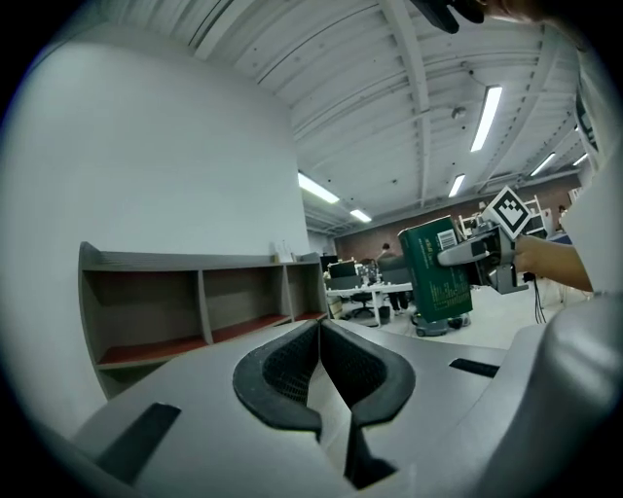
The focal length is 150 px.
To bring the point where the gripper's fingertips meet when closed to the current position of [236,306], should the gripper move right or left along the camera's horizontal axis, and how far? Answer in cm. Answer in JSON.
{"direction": "left", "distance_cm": 30.9}

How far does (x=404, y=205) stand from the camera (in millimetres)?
4127

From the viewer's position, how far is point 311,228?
4091 millimetres

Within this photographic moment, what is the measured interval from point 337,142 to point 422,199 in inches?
134.33

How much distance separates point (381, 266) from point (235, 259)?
2.62m

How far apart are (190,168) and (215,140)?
0.23 meters

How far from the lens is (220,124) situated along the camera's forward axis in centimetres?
55.6

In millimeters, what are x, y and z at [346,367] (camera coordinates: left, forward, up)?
(-20, 76, -73)

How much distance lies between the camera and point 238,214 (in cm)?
59.7

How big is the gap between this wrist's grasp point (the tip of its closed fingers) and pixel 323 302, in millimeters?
704

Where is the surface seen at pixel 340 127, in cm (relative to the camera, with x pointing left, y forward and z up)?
(-33.4, 157.7, 158.3)

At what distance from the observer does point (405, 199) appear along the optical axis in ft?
12.77

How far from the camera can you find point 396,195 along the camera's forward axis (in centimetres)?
365.5

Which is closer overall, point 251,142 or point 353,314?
point 251,142

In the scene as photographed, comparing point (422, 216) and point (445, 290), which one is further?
point (422, 216)

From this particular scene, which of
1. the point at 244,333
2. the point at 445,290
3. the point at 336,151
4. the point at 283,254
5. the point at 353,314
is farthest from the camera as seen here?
the point at 353,314

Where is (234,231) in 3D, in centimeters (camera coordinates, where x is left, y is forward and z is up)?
(33.7, 57.0, 7.3)

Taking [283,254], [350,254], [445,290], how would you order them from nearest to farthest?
1. [445,290]
2. [283,254]
3. [350,254]

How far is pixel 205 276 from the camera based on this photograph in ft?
1.44

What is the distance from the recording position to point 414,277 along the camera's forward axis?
22.9 centimetres

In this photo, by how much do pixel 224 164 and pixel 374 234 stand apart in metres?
4.58

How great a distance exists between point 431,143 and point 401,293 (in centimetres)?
300.5

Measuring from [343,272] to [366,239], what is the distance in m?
2.11

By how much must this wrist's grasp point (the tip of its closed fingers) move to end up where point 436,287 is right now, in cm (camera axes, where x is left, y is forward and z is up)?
(-19.1, 8.6, -0.9)

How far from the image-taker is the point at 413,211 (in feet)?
13.45

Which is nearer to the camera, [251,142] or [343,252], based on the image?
[251,142]

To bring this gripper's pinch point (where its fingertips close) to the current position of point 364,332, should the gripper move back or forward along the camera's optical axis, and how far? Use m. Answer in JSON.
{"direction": "back", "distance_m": 0.028}
